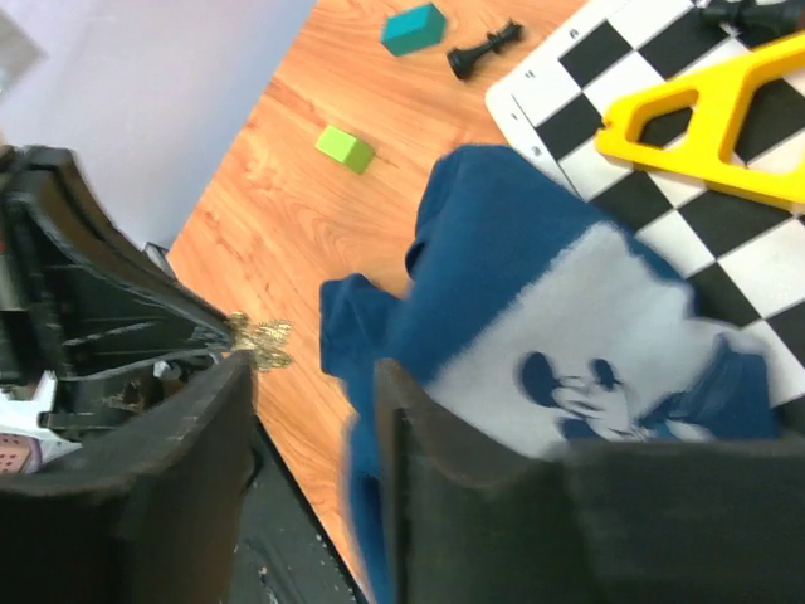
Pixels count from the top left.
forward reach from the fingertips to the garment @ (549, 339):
3.1 inches.
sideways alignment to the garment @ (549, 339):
4.5 inches to the right.
